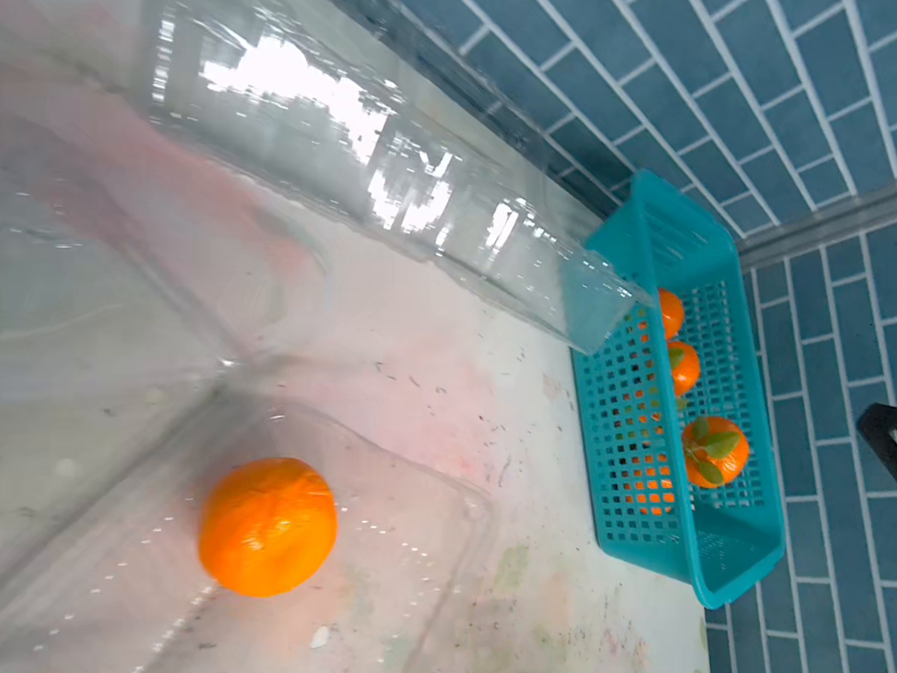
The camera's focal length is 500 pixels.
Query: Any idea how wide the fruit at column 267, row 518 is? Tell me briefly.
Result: Around 5.7 cm, I'd say.
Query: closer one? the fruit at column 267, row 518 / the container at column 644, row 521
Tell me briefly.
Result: The fruit is closer.
